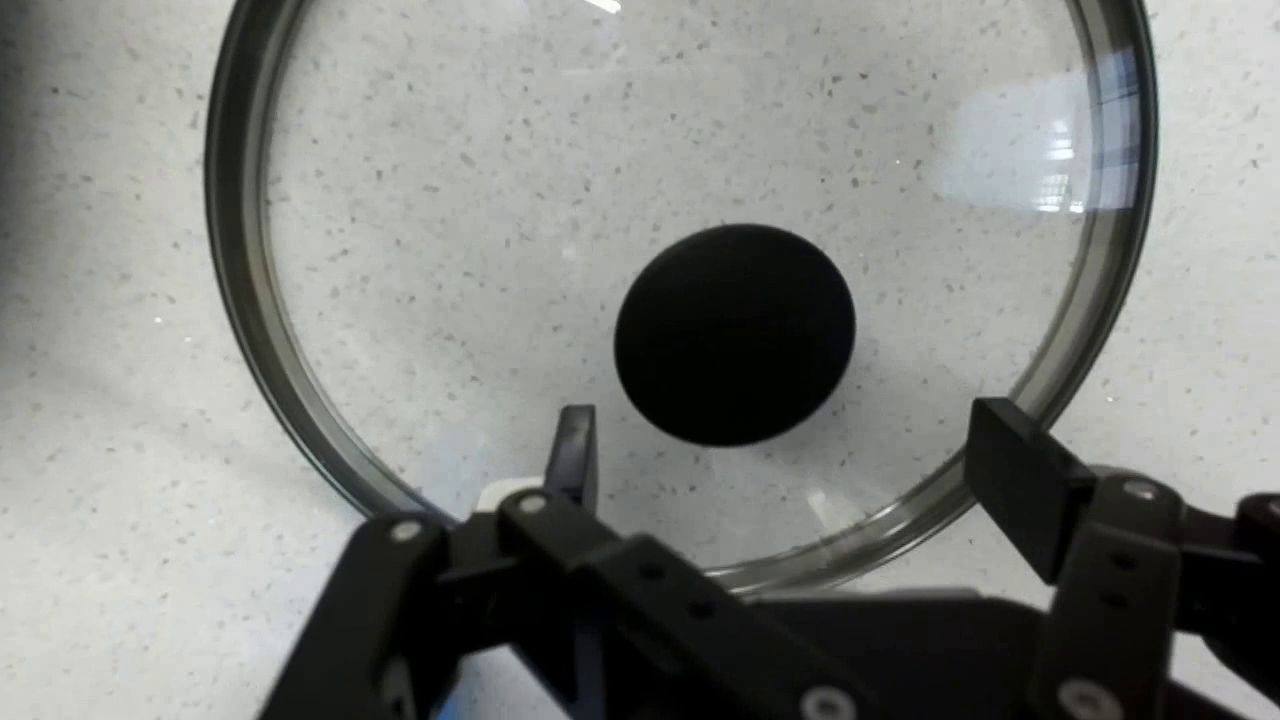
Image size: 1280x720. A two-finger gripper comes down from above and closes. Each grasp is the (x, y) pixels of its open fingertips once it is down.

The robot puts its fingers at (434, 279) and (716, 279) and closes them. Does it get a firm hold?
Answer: No

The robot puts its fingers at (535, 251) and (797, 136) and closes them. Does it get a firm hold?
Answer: No

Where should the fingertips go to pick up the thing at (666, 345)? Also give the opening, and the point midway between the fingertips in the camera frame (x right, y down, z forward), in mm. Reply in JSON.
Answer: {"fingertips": [[585, 364], [853, 233]], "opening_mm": 80, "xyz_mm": [19, -14, 198]}

